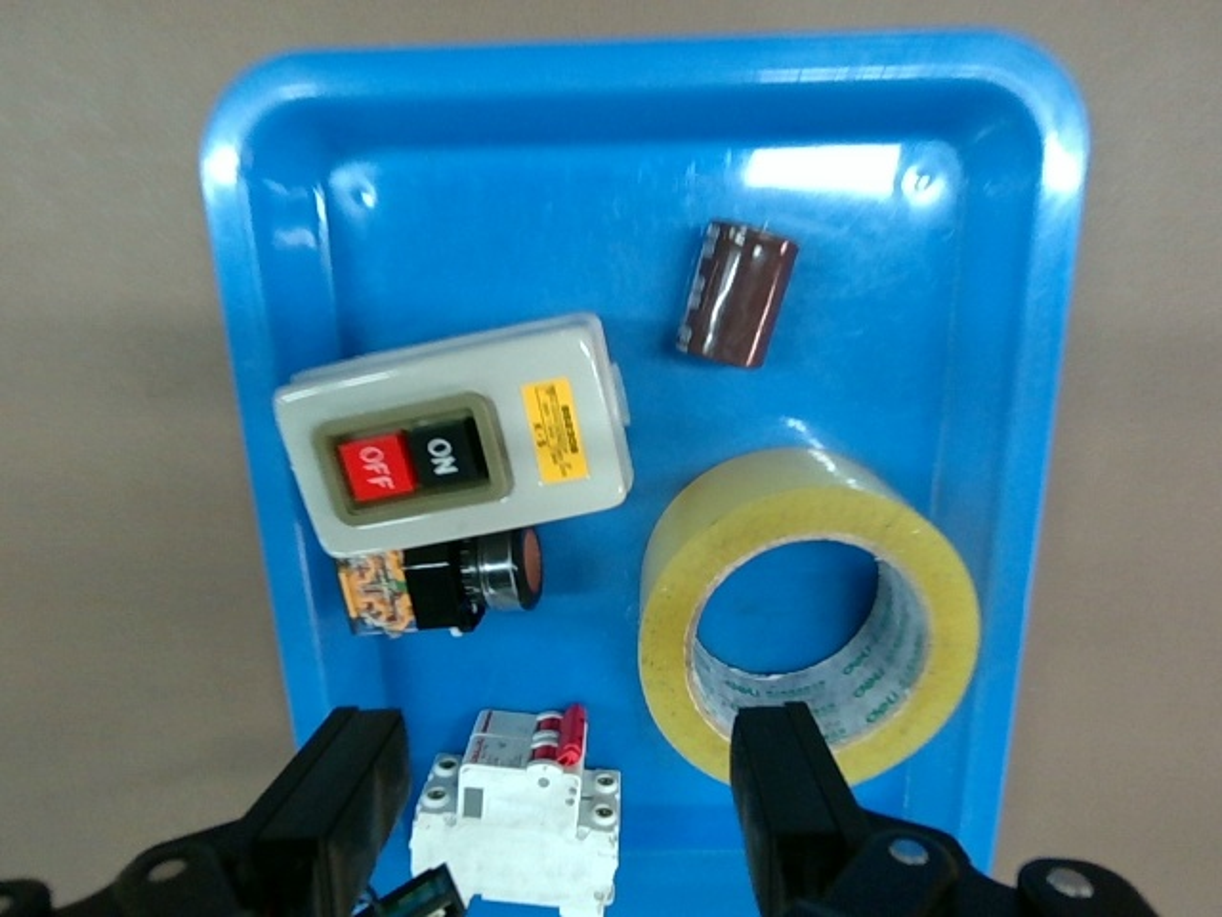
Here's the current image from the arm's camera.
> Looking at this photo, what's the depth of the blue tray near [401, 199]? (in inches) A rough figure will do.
~10 in
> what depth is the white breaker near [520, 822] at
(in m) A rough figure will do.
~0.27 m
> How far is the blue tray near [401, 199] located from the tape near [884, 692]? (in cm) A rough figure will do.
~23 cm
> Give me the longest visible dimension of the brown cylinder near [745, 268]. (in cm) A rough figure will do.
~4 cm
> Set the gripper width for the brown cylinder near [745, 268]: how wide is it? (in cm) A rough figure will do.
~3 cm
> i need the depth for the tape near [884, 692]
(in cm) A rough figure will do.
~25 cm
